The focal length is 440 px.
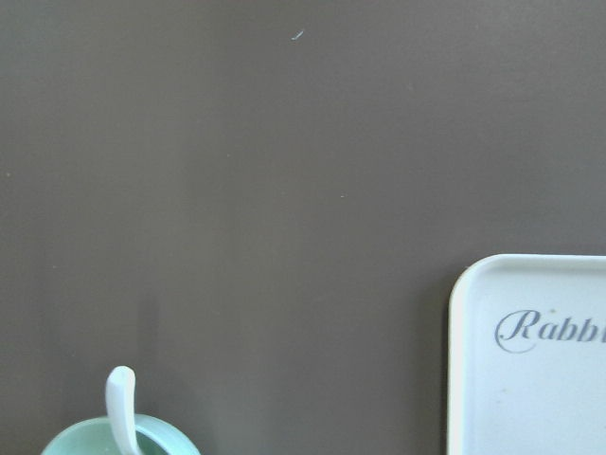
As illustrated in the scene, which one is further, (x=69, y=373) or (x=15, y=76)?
(x=15, y=76)

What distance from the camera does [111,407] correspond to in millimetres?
268

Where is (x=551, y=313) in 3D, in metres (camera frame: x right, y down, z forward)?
(0.157, 0.055, 0.277)

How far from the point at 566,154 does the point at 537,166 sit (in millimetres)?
19

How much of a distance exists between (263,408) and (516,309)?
18.8 cm

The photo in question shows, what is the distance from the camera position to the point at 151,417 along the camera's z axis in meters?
0.308

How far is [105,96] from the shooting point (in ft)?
1.191

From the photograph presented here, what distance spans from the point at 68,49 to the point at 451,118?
321mm

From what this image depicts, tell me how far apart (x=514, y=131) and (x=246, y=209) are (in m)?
0.193

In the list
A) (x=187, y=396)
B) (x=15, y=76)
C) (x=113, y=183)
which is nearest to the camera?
(x=187, y=396)

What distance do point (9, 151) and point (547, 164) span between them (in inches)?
16.91

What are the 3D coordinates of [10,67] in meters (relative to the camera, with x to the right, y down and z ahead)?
(-0.261, -0.141, 0.388)

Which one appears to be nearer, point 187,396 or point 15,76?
point 187,396

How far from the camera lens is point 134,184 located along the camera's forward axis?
35.3 centimetres

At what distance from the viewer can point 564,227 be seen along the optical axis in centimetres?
27.9

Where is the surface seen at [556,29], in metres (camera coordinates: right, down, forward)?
(0.165, -0.128, 0.285)

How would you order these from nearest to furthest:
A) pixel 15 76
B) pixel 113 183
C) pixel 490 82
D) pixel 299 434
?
pixel 490 82 < pixel 299 434 < pixel 113 183 < pixel 15 76

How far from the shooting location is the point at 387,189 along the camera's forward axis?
306 millimetres

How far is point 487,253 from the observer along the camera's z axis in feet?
0.948

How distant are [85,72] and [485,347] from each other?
0.377 meters

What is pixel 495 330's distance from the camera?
0.284 m

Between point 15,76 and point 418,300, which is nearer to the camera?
point 418,300

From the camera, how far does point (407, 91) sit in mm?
306
